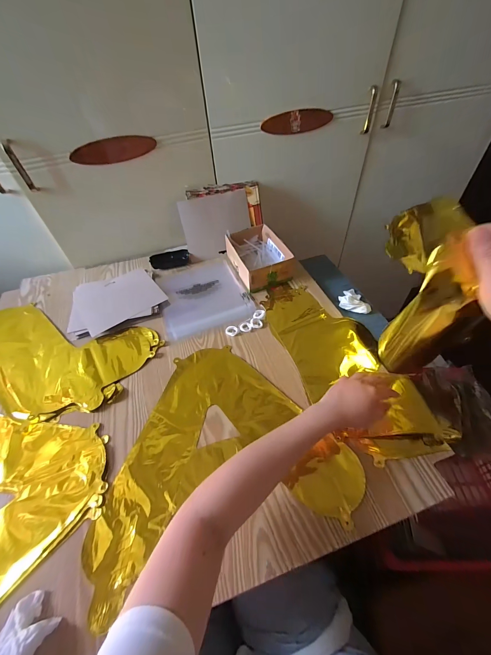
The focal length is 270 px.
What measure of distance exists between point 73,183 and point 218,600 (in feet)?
2.868

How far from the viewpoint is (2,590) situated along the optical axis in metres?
0.343

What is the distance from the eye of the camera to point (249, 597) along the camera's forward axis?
45.1 centimetres

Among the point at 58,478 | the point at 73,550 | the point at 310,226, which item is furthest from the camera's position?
the point at 310,226

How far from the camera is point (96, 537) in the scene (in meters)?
0.375

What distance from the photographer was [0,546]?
1.236 ft

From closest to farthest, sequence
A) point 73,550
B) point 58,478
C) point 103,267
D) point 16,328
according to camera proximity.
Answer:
1. point 73,550
2. point 58,478
3. point 16,328
4. point 103,267

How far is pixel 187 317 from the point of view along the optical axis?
25.33 inches

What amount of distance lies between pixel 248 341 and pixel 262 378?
9.8cm

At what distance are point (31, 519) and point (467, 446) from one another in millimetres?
969

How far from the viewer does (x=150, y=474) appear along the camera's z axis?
426 millimetres

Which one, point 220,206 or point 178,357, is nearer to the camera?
point 178,357

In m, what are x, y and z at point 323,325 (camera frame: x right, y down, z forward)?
(0.173, -0.004, 0.592)

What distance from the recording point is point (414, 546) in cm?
55.6

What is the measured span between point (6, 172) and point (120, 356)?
0.522 meters

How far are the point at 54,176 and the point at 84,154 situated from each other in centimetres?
9.1

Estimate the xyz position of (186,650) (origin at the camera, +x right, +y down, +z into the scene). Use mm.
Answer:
(-45, 247, 204)

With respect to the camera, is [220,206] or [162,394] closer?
[162,394]

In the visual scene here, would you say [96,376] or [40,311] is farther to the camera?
[40,311]

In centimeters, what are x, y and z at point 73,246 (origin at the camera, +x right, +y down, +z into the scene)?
(-48.7, -22.9, 75.9)

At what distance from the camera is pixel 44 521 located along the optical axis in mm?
395

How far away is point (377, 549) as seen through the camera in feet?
1.865

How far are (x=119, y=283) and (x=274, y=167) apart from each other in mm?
555
